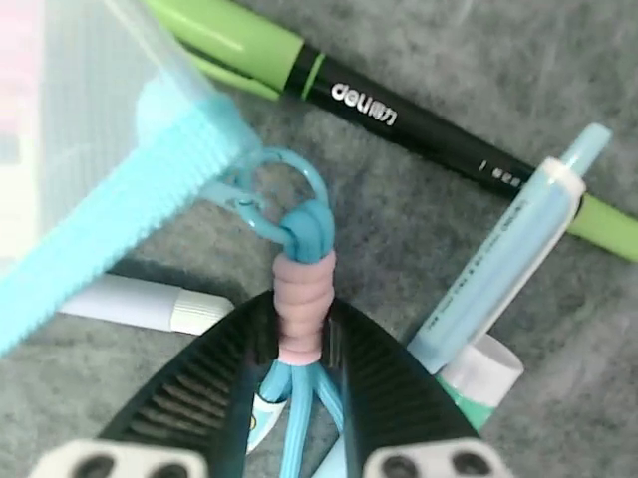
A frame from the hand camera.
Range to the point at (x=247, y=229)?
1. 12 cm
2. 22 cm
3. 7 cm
1. 12 cm
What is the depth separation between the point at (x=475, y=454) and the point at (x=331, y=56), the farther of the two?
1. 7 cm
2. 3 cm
2. 3 cm
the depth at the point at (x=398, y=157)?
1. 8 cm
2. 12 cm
2. 12 cm
